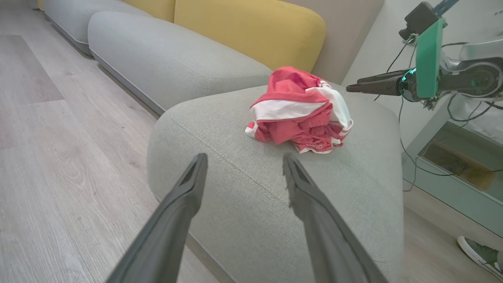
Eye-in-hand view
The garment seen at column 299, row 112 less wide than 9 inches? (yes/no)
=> Yes
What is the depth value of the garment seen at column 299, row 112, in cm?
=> The garment seen at column 299, row 112 sits about 31.7 centimeters away.
